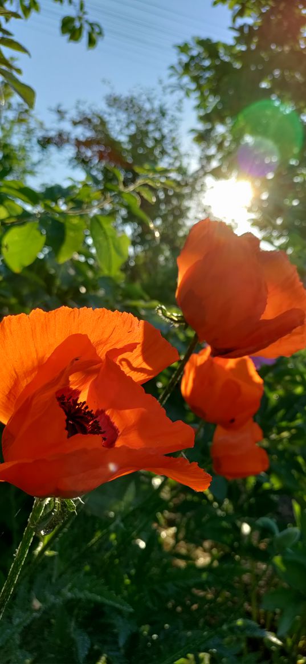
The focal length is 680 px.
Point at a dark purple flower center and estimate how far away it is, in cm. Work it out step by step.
Pixel: (87, 420)
Edges: (56, 398), (116, 439)
Span in pixels = √((116 - 56)² + (439 - 398)²) = 73 px
Actual span ≈ 3.7 cm
Depth = focal length · actual span / span in pixels = 680 · 3.7 / 73 = 34.5 cm
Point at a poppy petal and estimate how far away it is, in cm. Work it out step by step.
Pixel: (220, 284)
Edges: (213, 221), (224, 353)
Span in pixels = √((224 - 213)² + (353 - 221)²) = 132 px
Actual span ≈ 7.9 cm
Depth = focal length · actual span / span in pixels = 680 · 7.9 / 132 = 40.7 cm
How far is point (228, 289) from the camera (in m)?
0.406
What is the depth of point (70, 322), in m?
0.321
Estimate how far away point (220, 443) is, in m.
0.532
